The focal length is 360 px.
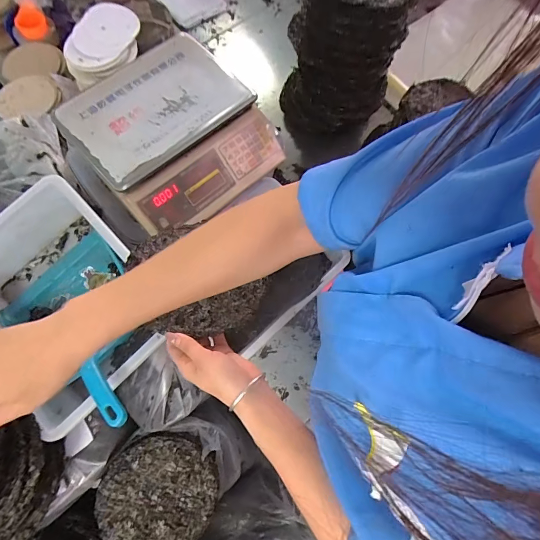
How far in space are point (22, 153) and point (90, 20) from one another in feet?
1.255

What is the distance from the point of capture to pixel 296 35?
2.596ft

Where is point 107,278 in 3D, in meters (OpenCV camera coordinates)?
(-0.304, 0.015, 0.682)

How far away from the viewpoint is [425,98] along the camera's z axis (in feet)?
2.969

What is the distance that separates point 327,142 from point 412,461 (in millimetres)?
927

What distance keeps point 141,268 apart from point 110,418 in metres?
0.256

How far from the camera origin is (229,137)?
28.05 inches

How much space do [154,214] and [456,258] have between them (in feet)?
1.843

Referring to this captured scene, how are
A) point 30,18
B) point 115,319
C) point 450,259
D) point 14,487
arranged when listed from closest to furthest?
point 450,259 → point 115,319 → point 14,487 → point 30,18

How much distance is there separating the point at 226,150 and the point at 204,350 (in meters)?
0.431

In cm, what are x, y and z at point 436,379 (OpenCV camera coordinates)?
(10.3, 6.8, 22.5)

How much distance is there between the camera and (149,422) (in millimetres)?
668

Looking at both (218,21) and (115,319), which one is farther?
(218,21)

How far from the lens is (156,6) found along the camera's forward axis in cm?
103.0

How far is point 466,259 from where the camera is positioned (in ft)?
0.771

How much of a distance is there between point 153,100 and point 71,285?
379 mm

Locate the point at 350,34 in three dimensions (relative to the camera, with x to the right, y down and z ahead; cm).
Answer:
(16.4, -48.1, 74.3)

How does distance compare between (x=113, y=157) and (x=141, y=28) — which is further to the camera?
(x=141, y=28)

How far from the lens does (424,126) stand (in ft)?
0.993

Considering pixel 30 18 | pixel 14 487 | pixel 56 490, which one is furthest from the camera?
pixel 30 18

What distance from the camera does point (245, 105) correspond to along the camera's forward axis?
0.704 metres

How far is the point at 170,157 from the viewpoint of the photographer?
0.658 m

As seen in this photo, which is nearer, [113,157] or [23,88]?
[113,157]
